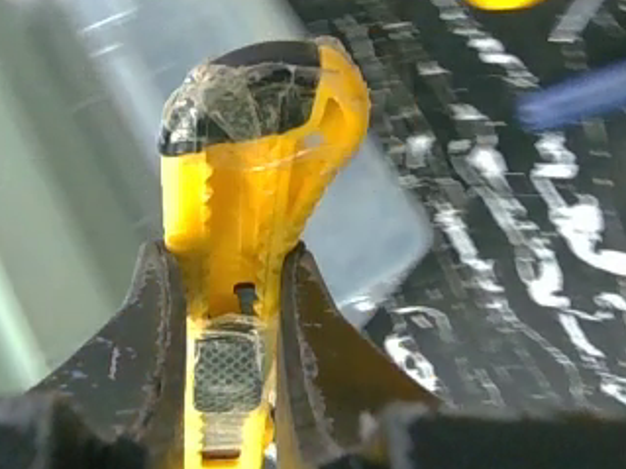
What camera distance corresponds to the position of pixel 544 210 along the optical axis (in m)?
0.420

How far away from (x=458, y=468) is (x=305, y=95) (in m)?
0.090

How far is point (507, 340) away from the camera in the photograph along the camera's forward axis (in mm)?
464

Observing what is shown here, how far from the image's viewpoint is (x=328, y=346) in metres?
0.097

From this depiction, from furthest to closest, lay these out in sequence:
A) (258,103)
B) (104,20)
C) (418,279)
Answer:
(418,279)
(104,20)
(258,103)

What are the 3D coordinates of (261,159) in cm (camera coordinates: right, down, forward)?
(-0.8, -1.2, 12.1)

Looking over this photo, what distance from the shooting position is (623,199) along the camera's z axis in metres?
0.386

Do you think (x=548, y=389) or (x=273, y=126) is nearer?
(x=273, y=126)

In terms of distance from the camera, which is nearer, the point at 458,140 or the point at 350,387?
the point at 350,387

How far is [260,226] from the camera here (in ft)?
0.423

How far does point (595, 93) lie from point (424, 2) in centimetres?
12.2

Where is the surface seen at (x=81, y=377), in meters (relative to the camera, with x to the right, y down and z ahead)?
(-0.026, 0.016, 0.084)

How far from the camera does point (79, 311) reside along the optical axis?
34.9cm

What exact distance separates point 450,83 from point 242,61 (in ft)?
1.120

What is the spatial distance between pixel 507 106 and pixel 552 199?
54mm

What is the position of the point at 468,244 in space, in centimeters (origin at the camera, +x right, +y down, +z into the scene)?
(9.1, 0.5, 46.5)

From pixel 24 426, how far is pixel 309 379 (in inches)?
2.05

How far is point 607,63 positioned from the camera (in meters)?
0.371

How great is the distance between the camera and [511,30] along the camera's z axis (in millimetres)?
403

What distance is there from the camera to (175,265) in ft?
0.422

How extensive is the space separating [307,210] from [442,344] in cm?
38.7

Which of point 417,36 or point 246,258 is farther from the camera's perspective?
point 417,36

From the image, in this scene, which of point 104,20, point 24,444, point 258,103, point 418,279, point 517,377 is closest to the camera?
point 24,444
